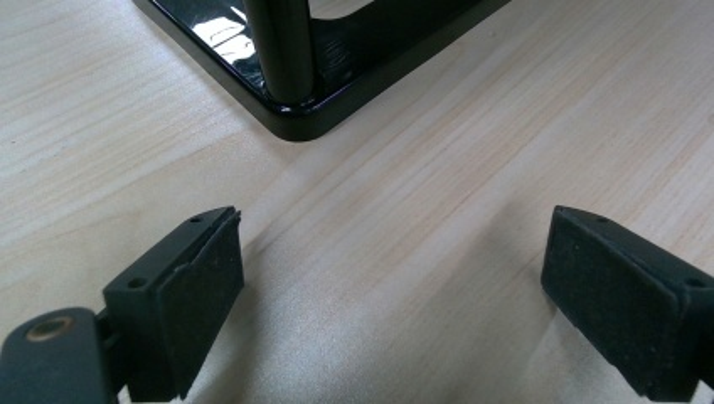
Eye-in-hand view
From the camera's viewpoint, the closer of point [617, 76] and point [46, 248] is point [46, 248].
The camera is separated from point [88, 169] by 4.6 inches.
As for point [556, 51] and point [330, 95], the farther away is point [556, 51].
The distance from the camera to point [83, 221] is 4.2 inches.
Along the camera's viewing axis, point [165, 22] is 5.5 inches out.
